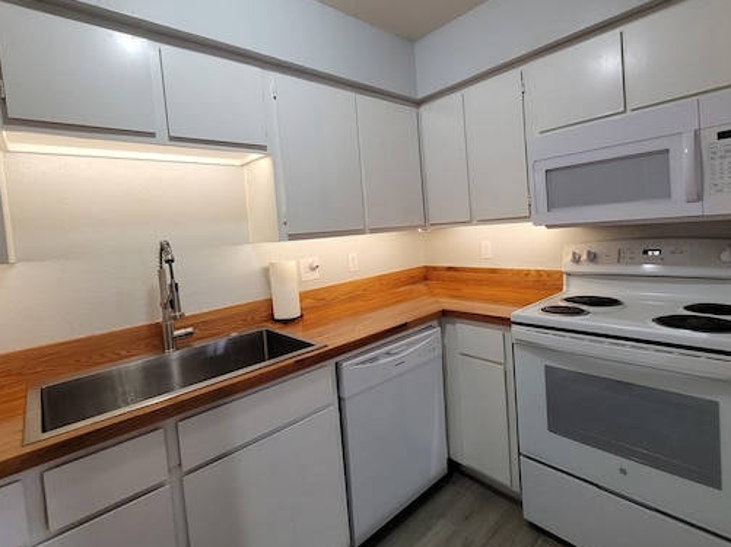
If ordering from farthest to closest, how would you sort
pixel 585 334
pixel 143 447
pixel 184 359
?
1. pixel 184 359
2. pixel 585 334
3. pixel 143 447

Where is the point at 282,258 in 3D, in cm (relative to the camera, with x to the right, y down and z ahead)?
(-43, -8, 198)

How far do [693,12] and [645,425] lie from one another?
1.45 m

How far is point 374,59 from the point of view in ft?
6.18

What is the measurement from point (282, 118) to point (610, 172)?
136 cm

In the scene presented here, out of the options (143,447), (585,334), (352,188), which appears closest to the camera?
(143,447)

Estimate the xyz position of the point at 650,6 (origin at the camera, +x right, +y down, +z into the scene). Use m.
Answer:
(1.07, -1.01, 1.28)

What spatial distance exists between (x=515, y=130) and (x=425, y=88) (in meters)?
0.63

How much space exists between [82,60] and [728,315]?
7.52 feet

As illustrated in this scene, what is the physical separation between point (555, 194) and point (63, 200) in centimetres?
192

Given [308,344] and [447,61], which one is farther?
[447,61]

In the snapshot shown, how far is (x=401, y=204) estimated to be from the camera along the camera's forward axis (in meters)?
2.09

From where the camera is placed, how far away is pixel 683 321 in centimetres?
121

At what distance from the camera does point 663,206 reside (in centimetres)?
126

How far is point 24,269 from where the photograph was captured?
1.34m

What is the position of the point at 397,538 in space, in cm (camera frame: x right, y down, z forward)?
(15, 116, 168)

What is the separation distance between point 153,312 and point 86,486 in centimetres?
73

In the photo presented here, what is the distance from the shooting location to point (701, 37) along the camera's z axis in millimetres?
1189

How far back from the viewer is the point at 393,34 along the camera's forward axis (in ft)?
6.48

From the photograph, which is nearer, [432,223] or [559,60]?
[559,60]

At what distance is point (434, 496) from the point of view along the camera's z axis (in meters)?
1.91

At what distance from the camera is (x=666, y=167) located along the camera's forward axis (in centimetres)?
125

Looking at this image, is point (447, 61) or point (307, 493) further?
point (447, 61)
